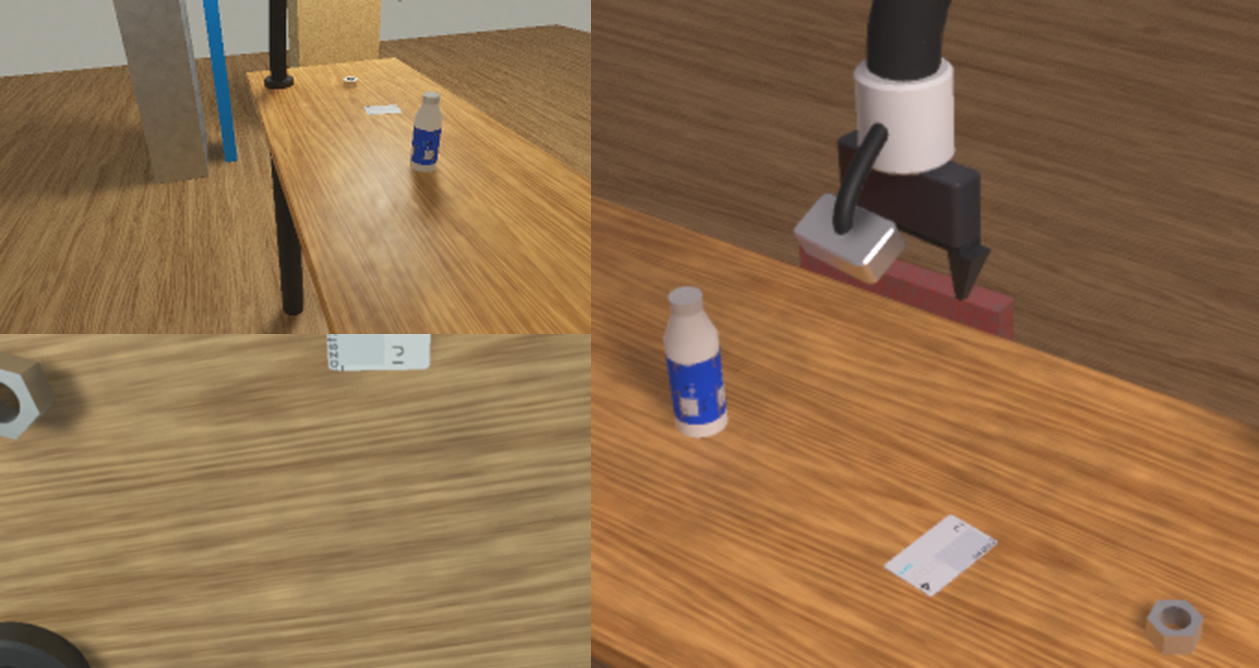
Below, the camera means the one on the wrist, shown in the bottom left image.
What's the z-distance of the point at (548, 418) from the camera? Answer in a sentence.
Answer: The camera sees the point at (548, 418) at a depth of 346 mm.
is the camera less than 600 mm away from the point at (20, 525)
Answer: Yes
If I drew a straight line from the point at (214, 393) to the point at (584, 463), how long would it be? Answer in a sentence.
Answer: The distance separating the point at (214, 393) and the point at (584, 463) is roughly 213 mm.
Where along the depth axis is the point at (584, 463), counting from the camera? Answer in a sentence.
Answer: From the viewpoint of this photo, the point at (584, 463) is 358 mm away.
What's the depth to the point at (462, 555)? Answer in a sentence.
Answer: Measured from the camera, the point at (462, 555) is 400 mm away.
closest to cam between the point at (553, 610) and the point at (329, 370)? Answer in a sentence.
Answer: The nearer to the camera, of the point at (553, 610) and the point at (329, 370), is the point at (329, 370).
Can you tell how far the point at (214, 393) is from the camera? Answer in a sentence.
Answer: The z-distance from the camera to the point at (214, 393) is 363 mm.
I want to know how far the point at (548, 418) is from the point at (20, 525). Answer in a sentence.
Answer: Going straight from the point at (548, 418) to the point at (20, 525) covers 321 mm.
